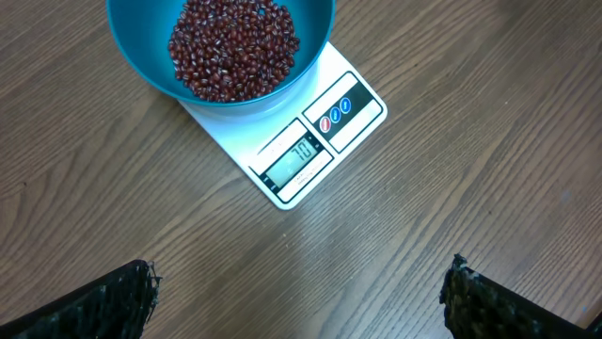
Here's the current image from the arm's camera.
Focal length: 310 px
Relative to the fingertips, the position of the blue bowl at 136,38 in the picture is higher.
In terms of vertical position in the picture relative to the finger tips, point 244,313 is further down.
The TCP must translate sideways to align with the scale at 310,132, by 0.9 cm to the right.
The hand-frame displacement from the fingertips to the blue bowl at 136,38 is 13.0 cm to the left, 6.1 cm up and 18.8 cm forward.
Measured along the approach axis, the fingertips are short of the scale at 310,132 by 21.7 cm.
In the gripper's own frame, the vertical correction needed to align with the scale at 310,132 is 2.7 cm down.
